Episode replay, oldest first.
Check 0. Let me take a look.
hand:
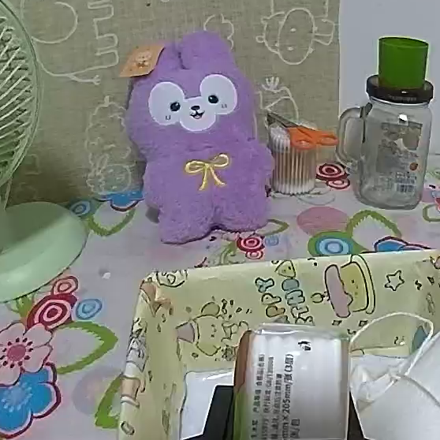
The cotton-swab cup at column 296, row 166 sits 54 cm from the camera.
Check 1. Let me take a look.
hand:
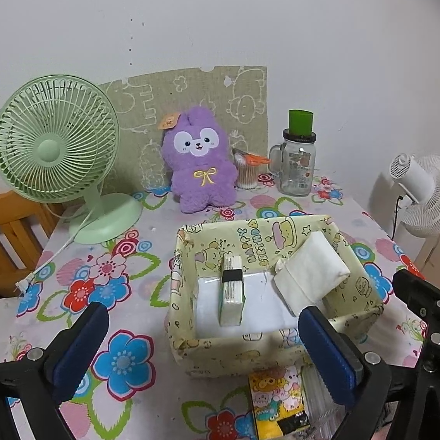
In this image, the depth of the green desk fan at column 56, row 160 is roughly 28 cm.
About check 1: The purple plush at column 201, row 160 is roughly 13 cm across.
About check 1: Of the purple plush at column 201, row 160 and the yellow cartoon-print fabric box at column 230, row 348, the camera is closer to the yellow cartoon-print fabric box.
